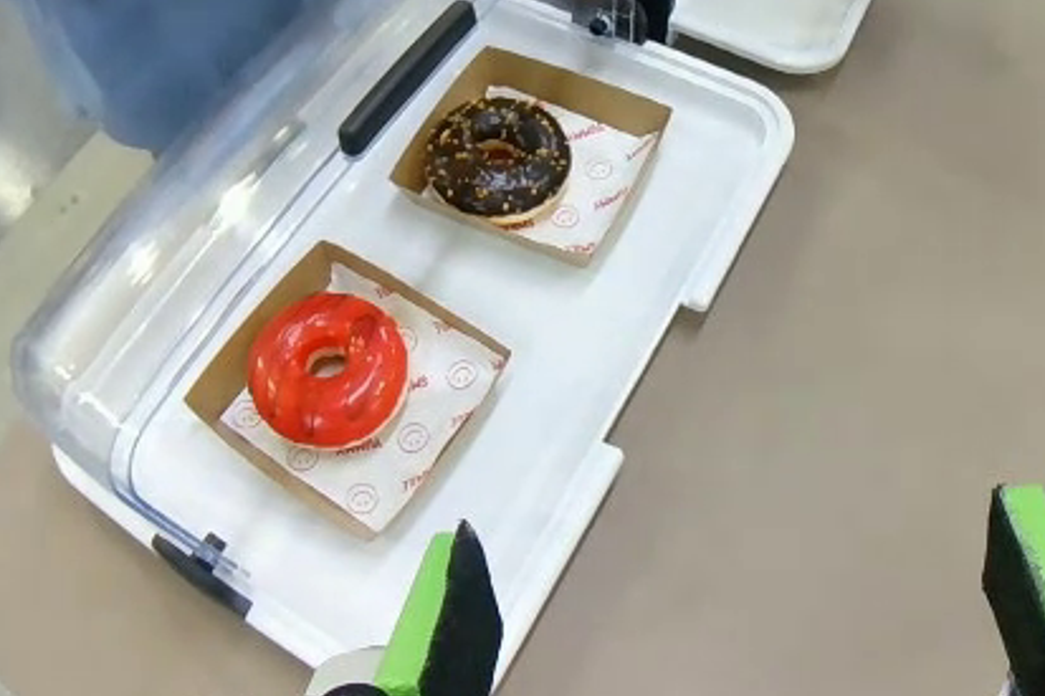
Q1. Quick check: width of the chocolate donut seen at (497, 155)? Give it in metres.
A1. 0.092 m

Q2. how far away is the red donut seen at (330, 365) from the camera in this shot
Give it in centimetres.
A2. 49.2 cm

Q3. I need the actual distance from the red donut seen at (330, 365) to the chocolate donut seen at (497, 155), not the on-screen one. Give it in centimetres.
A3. 17.0 cm

